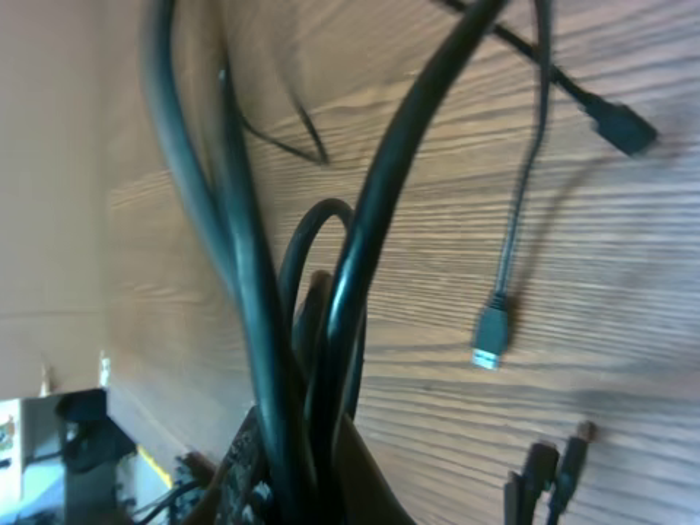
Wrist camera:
1. Report the point-to-point distance between the surface at <372, 419> and the surface at <586, 376>. [cm] Format: JSON
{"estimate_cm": 15.3}
2. Is the surface at <586, 376> further back in the scene than the surface at <372, 419>? Format: JSON
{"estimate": false}
3. Compare the depth of the surface at <646, 267> and the surface at <12, 107>; which is closer to the camera? Format: JSON
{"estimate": "surface at <646, 267>"}
